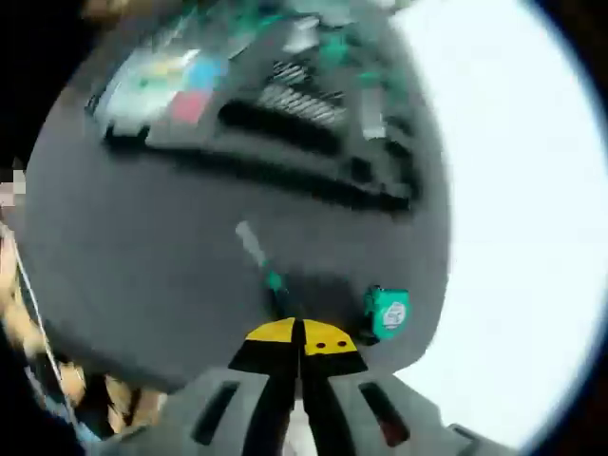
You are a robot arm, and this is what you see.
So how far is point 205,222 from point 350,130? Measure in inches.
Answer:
6.2 inches.
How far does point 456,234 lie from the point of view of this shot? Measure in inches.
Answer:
11.9 inches.
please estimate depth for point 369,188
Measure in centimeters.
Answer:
19.2 centimeters.
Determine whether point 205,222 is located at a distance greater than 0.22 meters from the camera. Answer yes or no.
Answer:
No.
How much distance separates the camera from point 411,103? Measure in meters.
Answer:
0.293 meters.
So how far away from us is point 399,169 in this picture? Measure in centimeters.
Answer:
22.3 centimeters.
